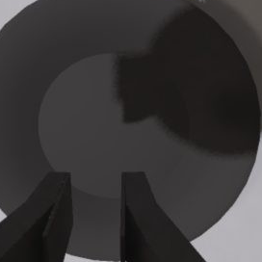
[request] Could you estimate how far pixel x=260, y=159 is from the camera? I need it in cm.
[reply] 20.1 cm from the camera.
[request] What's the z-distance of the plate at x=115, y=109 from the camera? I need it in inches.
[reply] 7.4 in.
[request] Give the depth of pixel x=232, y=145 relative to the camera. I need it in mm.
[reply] Looks like 182 mm.
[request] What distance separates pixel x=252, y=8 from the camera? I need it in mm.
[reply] Roughly 177 mm from the viewpoint.
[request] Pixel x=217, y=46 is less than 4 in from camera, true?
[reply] no
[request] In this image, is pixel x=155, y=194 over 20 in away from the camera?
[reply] no
